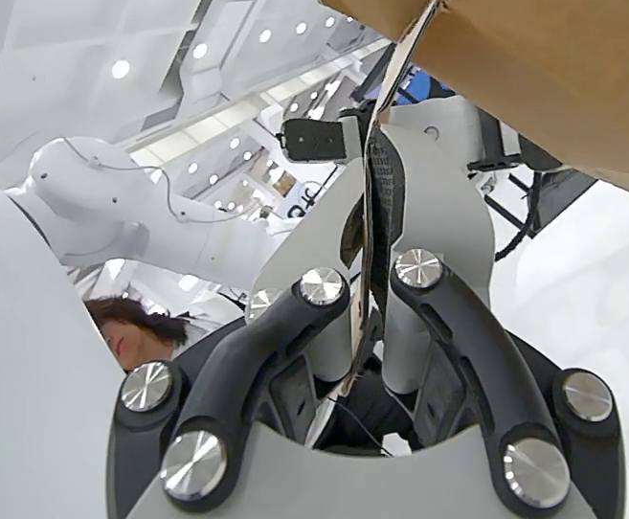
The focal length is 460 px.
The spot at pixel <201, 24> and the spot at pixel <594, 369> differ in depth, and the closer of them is the spot at pixel <594, 369>.
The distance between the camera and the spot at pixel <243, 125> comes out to 5.39 m.
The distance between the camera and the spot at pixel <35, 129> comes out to 3.86 m.
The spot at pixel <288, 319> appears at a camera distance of 0.09 m.
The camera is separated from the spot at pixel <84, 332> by 0.41 m.
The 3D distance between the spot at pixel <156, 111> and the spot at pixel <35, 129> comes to 1.19 m.
